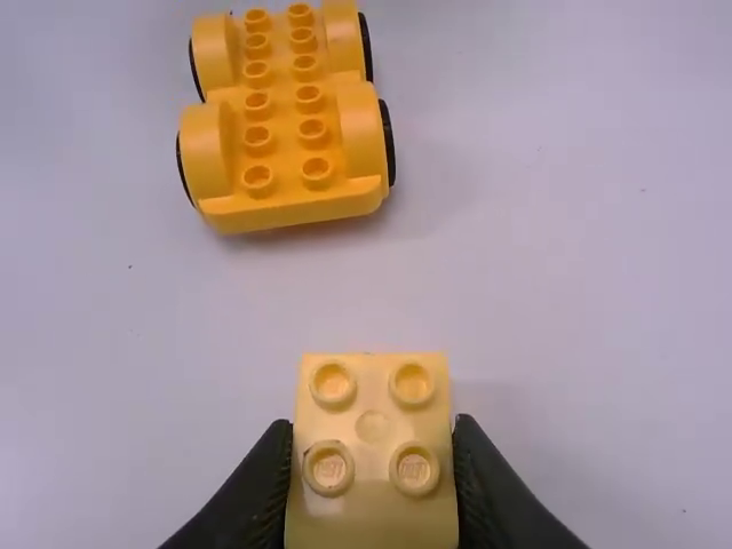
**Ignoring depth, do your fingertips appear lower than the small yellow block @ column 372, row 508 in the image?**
No.

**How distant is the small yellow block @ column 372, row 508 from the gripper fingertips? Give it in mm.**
15 mm.

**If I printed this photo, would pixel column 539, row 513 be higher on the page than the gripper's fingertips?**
No.

